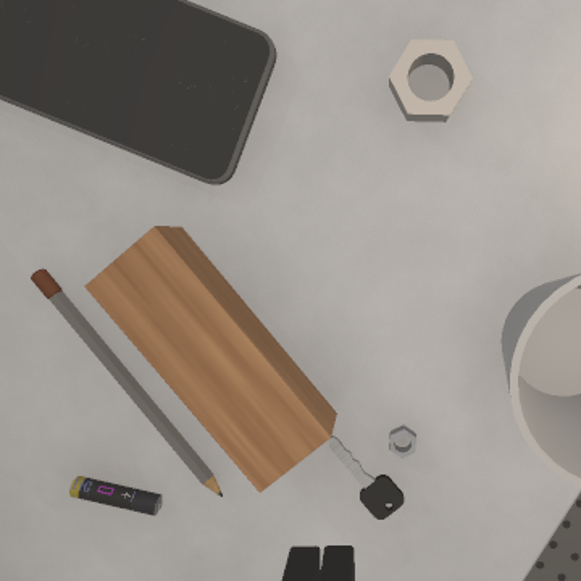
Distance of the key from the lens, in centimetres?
It's roughly 28.7 cm from the lens.
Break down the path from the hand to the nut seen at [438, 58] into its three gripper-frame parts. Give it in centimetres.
It needs 4.4 cm to the right, 17.4 cm up and 11.6 cm forward.
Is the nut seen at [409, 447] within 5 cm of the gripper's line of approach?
Yes
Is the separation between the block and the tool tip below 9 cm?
No
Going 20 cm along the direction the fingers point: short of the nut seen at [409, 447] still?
No
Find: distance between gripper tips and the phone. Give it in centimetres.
Around 23.6 cm to the phone.
